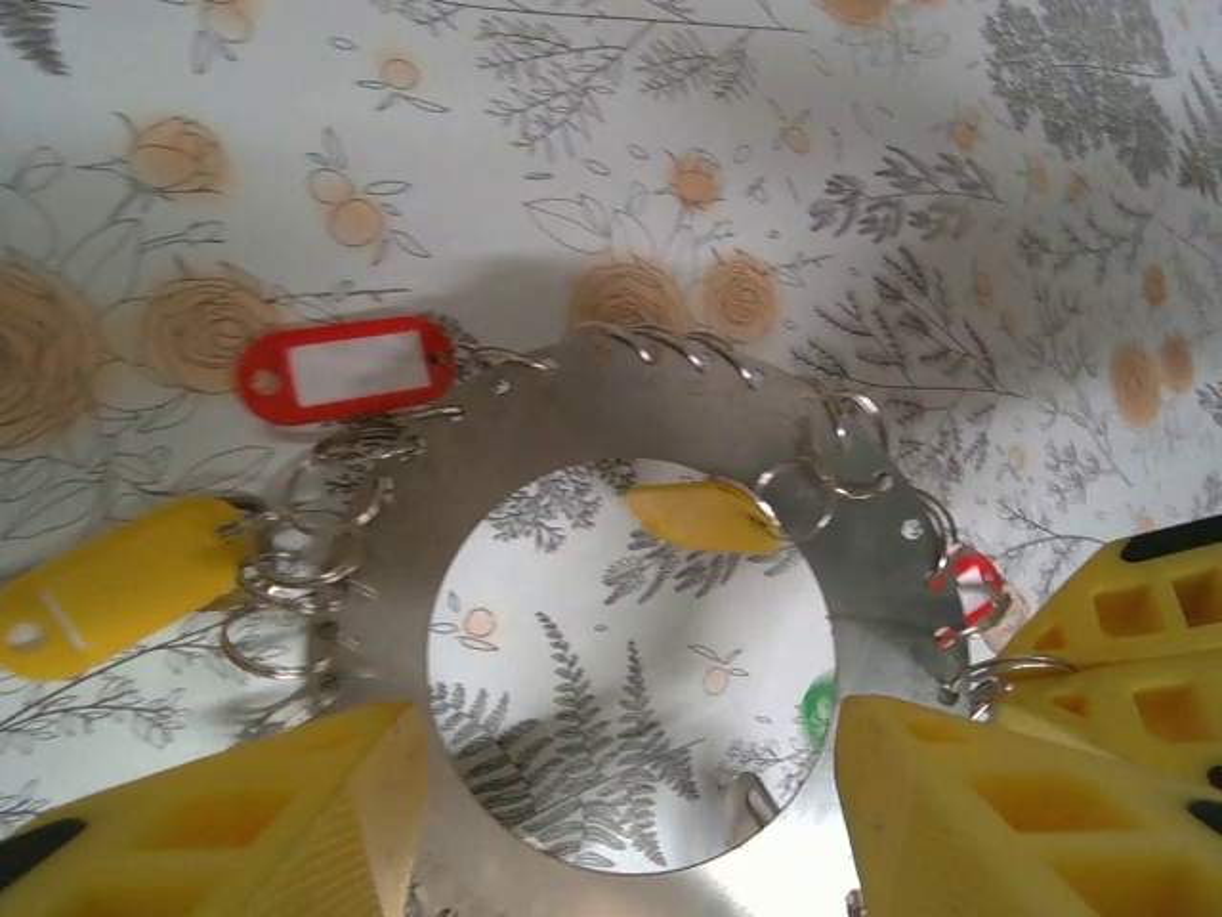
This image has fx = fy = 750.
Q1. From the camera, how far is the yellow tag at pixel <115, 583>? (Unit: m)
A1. 0.142m

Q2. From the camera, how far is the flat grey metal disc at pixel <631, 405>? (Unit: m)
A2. 0.161m

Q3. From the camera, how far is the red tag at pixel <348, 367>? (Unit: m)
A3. 0.175m

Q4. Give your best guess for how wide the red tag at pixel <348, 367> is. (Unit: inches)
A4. 0.9in

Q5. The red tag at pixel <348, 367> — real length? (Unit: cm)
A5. 4.9cm

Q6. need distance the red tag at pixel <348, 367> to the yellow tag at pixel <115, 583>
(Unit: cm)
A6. 6.6cm

